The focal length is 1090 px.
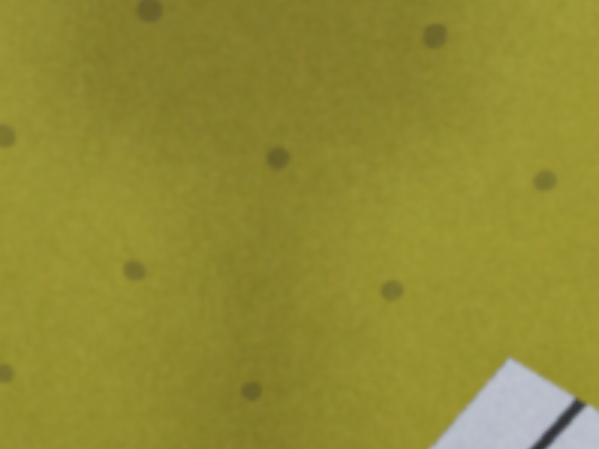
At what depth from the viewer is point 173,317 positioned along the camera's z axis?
125mm

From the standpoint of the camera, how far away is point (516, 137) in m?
0.119

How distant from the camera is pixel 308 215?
12.1 centimetres

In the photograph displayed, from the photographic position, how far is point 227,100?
0.116 meters
